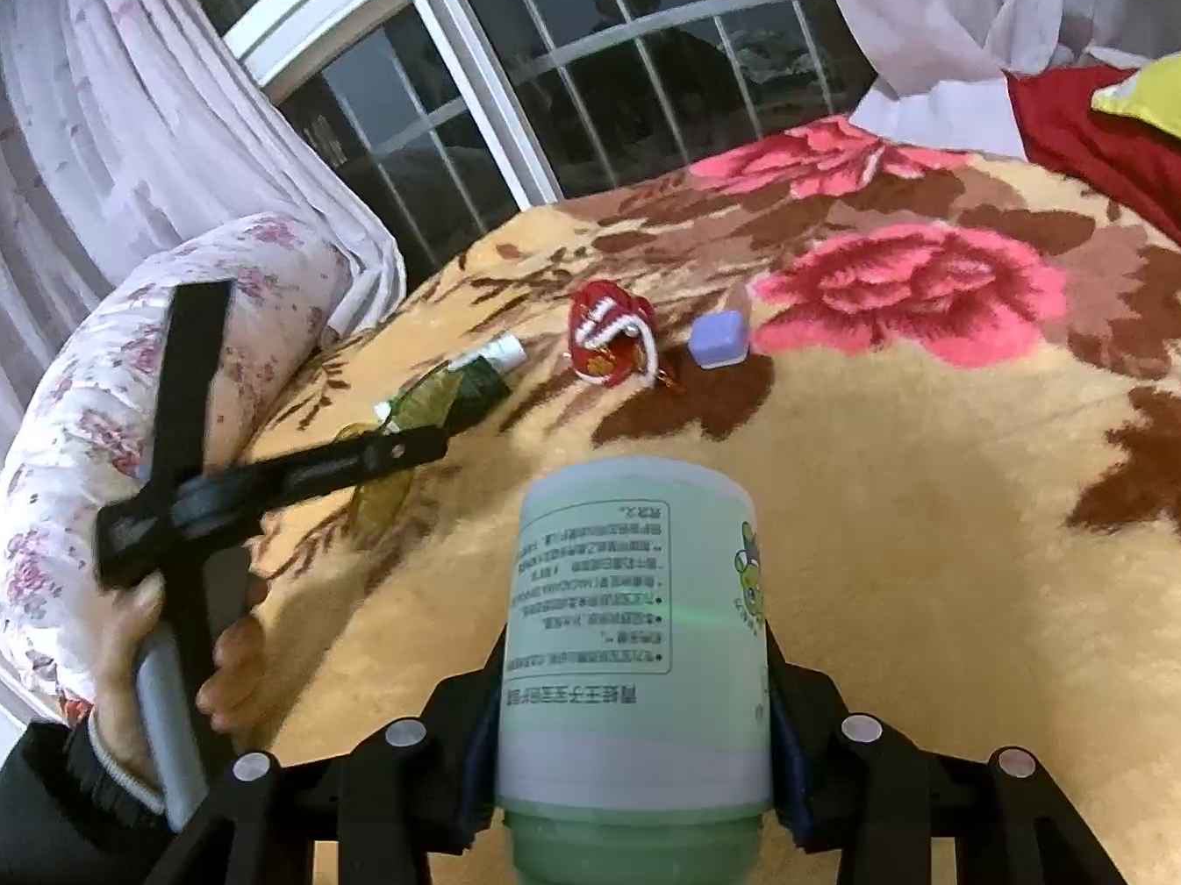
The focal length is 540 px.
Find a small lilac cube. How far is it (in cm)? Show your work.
Pixel: (720, 334)
Edge pixels: (688, 345), (748, 334)
Size in pixels = sqrt((748 - 688)^2 + (345 - 334)^2) = 61 px
Physical size ≈ 3.5 cm
Distance = focal length * physical size / size in pixels = 540 * 3.5 / 61 = 31.0 cm
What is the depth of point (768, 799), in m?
0.066
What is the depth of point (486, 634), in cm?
19.2
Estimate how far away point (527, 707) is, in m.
0.068
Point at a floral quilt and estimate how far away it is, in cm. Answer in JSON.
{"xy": [1033, 465], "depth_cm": 15.5}
